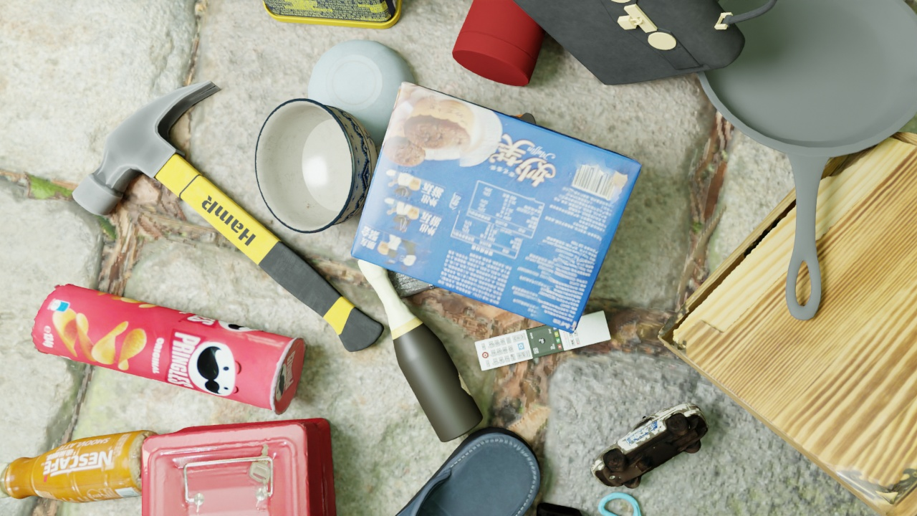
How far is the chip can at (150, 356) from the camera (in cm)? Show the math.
Opposite edges: (34, 317), (299, 380)
Real size across the line of sight ≈ 25.3 cm
Size in the image = √((299 − 34)² + (380 − 317)²) = 272 px
Focal length ≈ 660 px
Distance from the camera = focal length × real size ÷ size in the image = 660 × 25.3 ÷ 272 = 61.4 cm
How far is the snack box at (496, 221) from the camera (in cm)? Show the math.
Opposite edges: (375, 166), (608, 247)
Real size across the line of sight ≈ 21.3 cm
Size in the image = √((608 − 375)² + (247 − 166)²) = 247 px
Distance from the camera = focal length × real size ÷ size in the image = 660 × 21.3 ÷ 247 = 56.9 cm
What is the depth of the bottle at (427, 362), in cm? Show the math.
Opposite edges: (364, 260), (462, 436)
Real size across the line of sight ≈ 18.5 cm
Size in the image = √((462 − 364)² + (436 − 260)²) = 201 px
Distance from the camera = focal length × real size ÷ size in the image = 660 × 18.5 ÷ 201 = 60.7 cm
